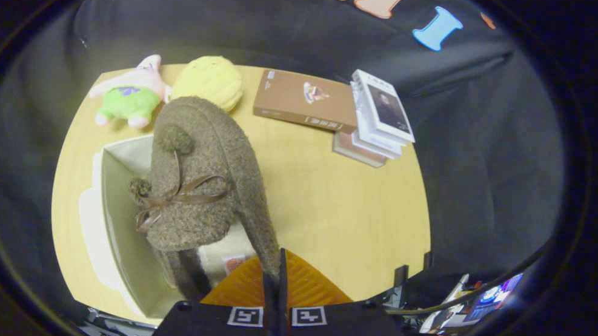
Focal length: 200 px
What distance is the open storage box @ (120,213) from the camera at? about 0.176 m
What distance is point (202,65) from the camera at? about 0.352 m
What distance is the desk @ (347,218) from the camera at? about 0.462 m
